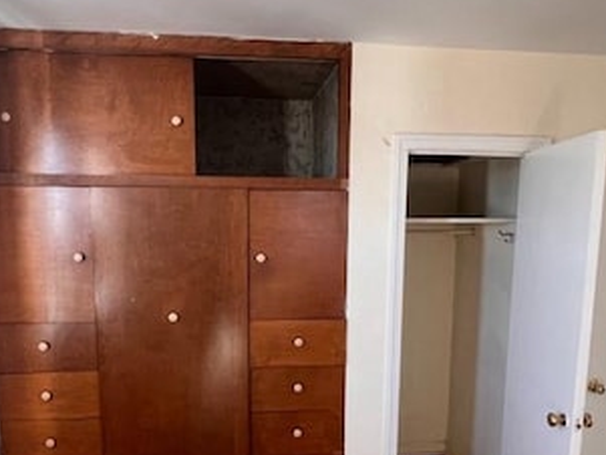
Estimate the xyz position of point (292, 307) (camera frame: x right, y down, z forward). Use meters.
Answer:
(-0.05, 0.36, 2.17)

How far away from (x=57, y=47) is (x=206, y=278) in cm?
107

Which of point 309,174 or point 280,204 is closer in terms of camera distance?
point 280,204

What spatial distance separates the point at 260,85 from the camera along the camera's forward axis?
2.51 m

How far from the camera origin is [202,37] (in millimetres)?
2122

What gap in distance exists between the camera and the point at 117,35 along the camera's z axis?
207 cm

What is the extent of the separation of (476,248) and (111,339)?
2145mm

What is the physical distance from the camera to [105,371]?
204 centimetres

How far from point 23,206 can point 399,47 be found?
1.68 m

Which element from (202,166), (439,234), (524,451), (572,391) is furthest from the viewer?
(439,234)

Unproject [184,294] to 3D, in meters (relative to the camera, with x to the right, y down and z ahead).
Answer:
(-0.51, 0.30, 2.08)

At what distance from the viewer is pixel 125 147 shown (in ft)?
6.83

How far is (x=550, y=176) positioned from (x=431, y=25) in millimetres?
740

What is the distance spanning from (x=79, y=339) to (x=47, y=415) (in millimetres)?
358

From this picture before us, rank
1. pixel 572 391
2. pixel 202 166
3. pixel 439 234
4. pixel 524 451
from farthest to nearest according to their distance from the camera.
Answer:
1. pixel 439 234
2. pixel 202 166
3. pixel 524 451
4. pixel 572 391

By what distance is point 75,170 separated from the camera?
2.05 m

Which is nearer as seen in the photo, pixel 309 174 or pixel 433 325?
pixel 309 174

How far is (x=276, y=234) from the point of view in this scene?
7.06ft

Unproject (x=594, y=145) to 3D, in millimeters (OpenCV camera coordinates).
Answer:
(965, -252, 1781)

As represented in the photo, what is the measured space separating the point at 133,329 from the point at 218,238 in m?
0.52

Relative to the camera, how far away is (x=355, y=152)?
222 cm

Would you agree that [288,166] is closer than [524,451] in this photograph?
No

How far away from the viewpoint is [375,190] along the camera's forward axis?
223 centimetres
